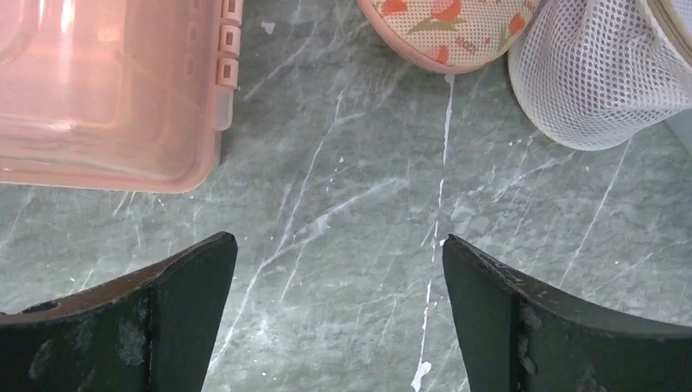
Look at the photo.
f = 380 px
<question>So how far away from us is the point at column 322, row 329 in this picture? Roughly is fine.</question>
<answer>14 inches</answer>
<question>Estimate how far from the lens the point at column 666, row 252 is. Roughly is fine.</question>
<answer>16 inches</answer>
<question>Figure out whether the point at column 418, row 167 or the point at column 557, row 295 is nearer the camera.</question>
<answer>the point at column 557, row 295</answer>
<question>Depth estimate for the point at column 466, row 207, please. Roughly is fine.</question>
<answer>15 inches</answer>
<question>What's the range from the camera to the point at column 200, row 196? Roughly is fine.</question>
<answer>13 inches</answer>
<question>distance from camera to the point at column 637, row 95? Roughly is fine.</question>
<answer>11 inches</answer>
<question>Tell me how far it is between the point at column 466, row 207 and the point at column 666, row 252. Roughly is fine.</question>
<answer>10 inches</answer>
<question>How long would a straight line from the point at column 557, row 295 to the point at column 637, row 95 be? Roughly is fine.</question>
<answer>11 inches</answer>
